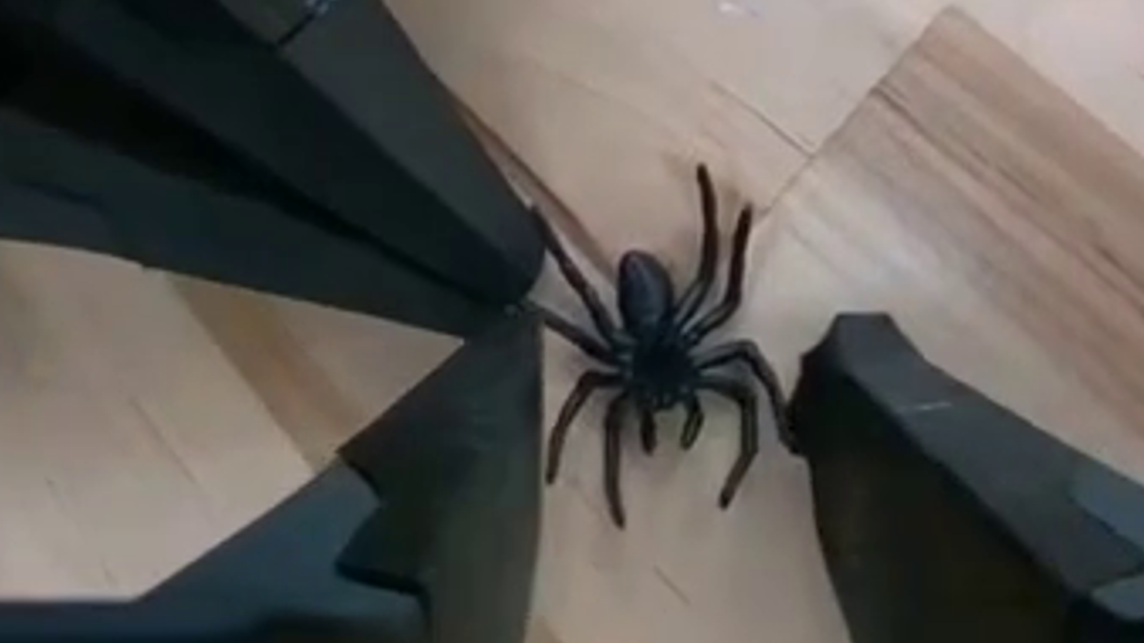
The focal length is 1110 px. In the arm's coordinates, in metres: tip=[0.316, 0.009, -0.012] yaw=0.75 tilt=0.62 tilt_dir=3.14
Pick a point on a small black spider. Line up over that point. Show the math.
Small black spider: at (661, 367)
Spot straight below the gripper: (698, 373)
Gap right in the image ≈ -0.004 m
Gap up in the image ≈ 0.001 m
Image right, in the arm's axes = (cos(yaw), sin(yaw)) = (cos(0.75), sin(0.75)) = (0.732, 0.682)
Image up, in the arm's axes = (-sin(yaw), cos(yaw)) = (-0.682, 0.732)
Move = gap right × image right + gap up × image up = -0.004 × (0.732, 0.682) + 0.001 × (-0.682, 0.732) = (-0.004, -0.002) m
Target = tip + move = (0.316, 0.009) + (-0.004, -0.002) = (0.312, 0.007) m
Length of the move = √((-0.004)² + (-0.002)²) = 0.004 m
Lined up to begin with (within 0.02 m)? 0.004 < 0.02, so yes
